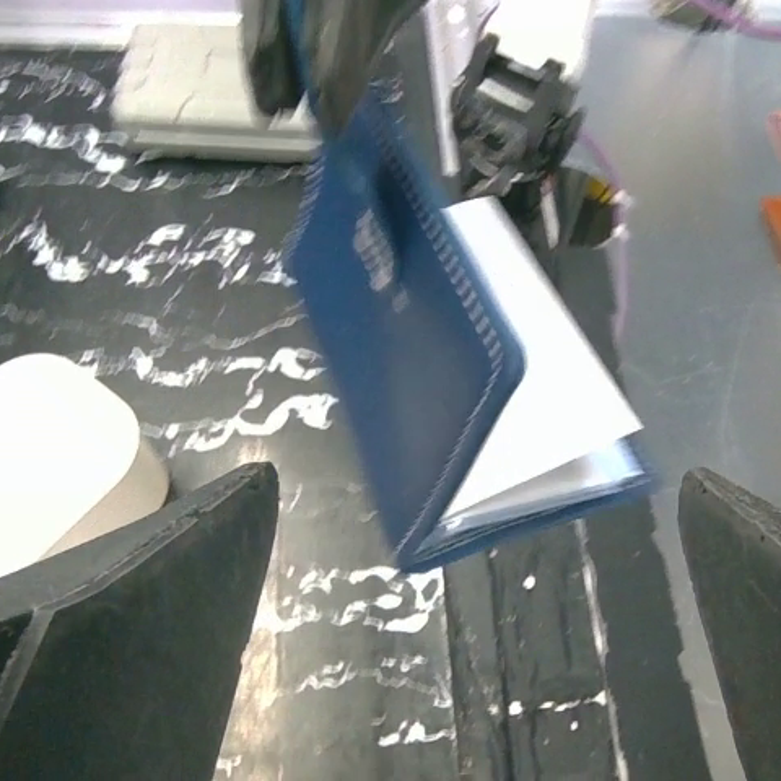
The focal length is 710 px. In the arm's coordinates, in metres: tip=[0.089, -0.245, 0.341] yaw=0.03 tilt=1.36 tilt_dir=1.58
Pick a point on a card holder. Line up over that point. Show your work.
Card holder: pixel (415, 349)
Going straight down, the gripper lands at: (473, 480)
Error right in the picture ~ -0.015 m
Error up in the picture ~ 0.016 m
Picture right, in the arm's axes = (cos(yaw), sin(yaw)) = (cos(0.03), sin(0.03)) = (1.000, 0.030)
Picture up, in the arm's axes = (-sin(yaw), cos(yaw)) = (-0.030, 1.000)
Move = error right * picture right + error up * picture up = -0.015 * (1.000, 0.030) + 0.016 * (-0.030, 1.000) = (-0.015, 0.016) m
Goal = tip + move = (0.089, -0.245) + (-0.015, 0.016) = (0.074, -0.229) m
Length of the move = sqrt((-0.015)**2 + 0.016**2) = 0.022 m
Lined up before the move (within 0.02 m)? 0.022 >= 0.02, so no
